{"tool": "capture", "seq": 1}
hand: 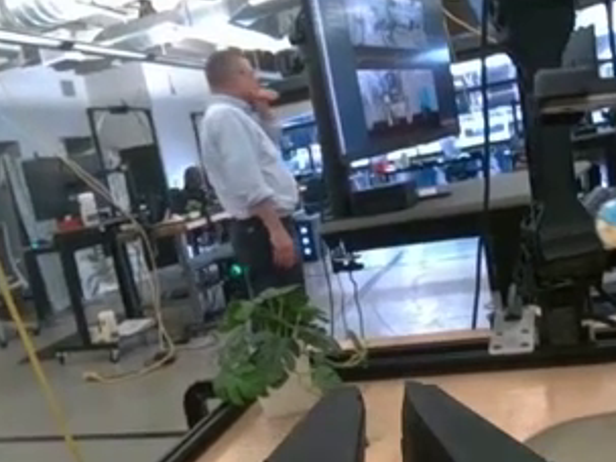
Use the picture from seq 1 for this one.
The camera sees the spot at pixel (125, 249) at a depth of 4.30 m.
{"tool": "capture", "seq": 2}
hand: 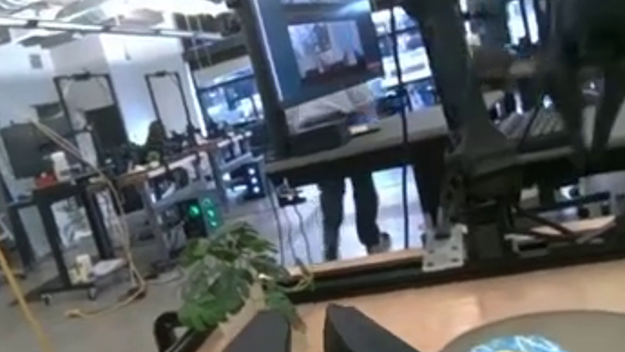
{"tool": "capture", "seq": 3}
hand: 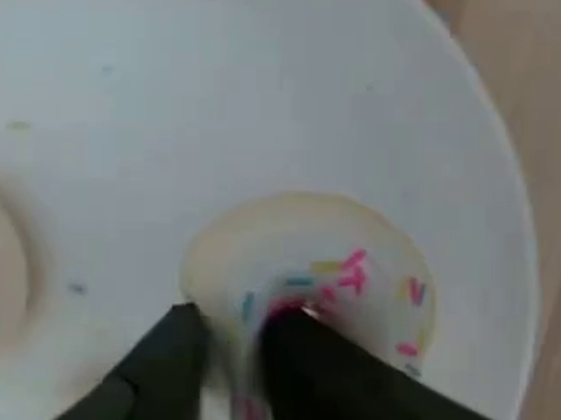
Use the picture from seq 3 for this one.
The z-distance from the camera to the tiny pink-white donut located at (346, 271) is 0.11 m.
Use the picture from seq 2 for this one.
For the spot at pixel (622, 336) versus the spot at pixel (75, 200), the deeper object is the spot at pixel (75, 200).
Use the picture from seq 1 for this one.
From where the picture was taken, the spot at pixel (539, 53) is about 0.66 m away.
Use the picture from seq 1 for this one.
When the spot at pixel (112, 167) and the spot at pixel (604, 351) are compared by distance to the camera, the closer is the spot at pixel (604, 351).
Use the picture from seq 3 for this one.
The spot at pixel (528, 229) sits 0.14 m from the camera.
